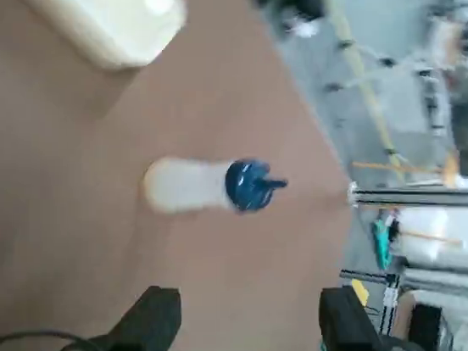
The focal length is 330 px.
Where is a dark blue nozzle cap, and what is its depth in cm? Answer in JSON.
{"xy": [248, 187], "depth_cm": 34.8}
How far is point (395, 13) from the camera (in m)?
3.849
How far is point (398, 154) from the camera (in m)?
3.494
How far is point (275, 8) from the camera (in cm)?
215.8
